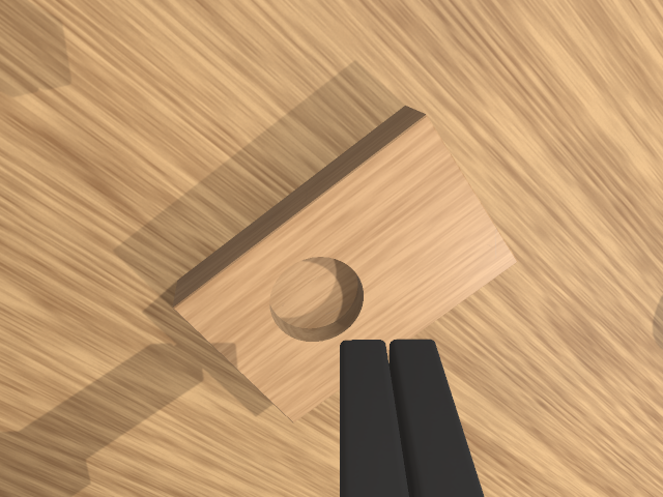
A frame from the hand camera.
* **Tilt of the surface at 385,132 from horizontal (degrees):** 90
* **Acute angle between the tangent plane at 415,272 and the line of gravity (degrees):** 90
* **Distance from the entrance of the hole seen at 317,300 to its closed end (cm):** 1.0
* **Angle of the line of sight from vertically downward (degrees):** 25
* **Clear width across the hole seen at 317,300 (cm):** 3.5
